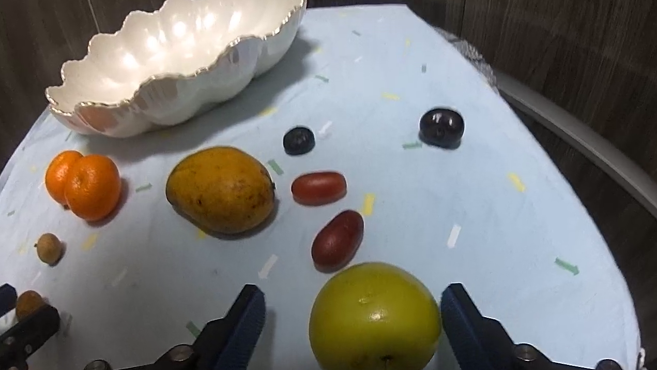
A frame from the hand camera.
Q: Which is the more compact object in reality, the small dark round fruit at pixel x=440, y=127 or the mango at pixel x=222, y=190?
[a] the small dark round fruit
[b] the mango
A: a
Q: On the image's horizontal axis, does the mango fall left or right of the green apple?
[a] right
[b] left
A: b
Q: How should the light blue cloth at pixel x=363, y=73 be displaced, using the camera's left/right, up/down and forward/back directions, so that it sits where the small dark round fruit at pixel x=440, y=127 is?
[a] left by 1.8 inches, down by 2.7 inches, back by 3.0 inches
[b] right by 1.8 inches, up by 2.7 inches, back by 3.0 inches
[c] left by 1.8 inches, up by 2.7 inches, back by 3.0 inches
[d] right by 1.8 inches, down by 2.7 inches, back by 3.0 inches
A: d
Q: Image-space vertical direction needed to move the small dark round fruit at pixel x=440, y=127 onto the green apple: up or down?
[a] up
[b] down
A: b
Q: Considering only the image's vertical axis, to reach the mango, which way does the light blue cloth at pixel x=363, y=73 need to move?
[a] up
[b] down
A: b
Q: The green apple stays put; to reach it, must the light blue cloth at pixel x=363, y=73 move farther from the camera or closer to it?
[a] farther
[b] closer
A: b
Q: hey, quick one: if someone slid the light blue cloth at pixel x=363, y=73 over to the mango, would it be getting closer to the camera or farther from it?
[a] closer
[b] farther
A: a
